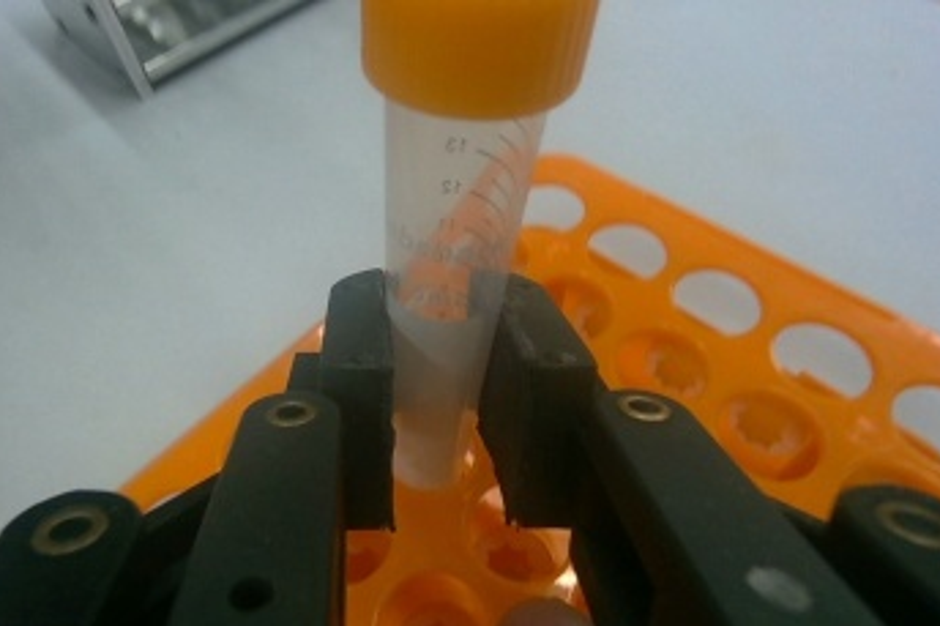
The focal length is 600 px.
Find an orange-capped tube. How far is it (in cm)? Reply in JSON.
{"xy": [465, 58], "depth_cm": 5.1}
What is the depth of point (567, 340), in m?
0.080
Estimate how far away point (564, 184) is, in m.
0.153
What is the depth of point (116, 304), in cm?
20.7
